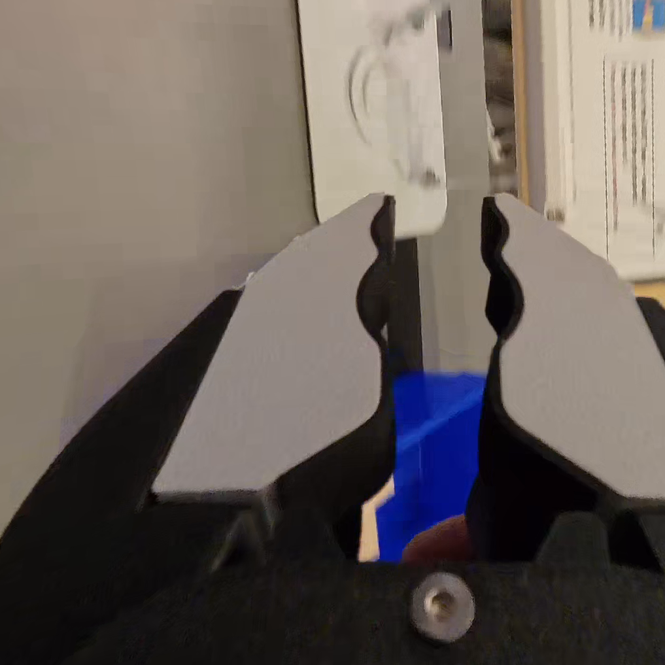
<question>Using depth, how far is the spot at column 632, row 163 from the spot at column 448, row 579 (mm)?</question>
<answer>321</answer>
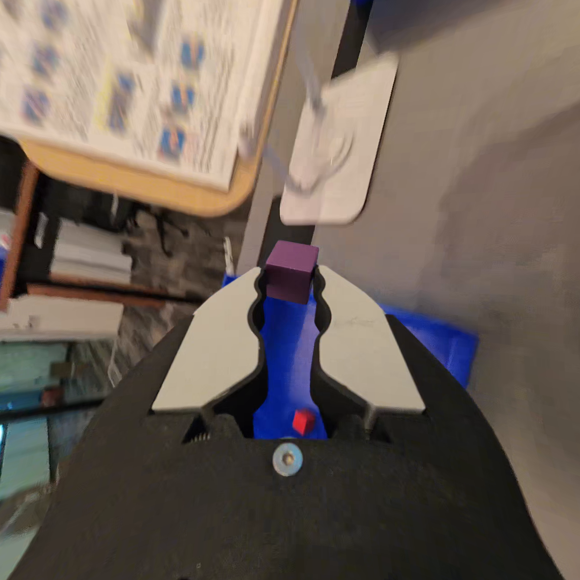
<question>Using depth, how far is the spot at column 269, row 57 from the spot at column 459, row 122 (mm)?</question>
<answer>212</answer>
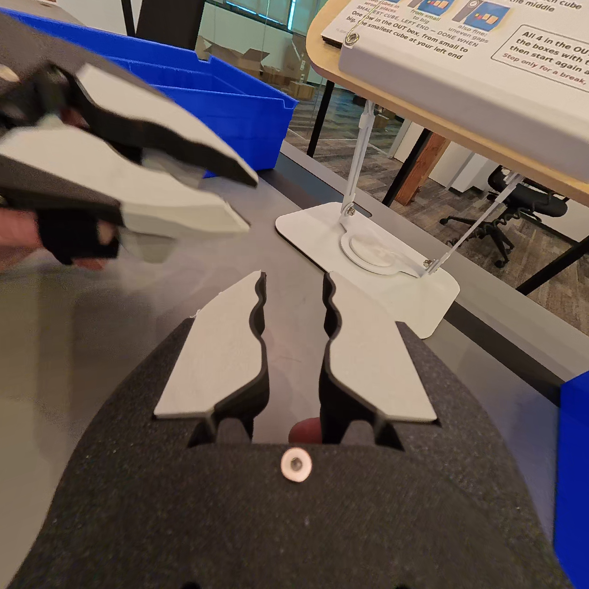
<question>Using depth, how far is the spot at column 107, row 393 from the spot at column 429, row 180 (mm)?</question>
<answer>4103</answer>
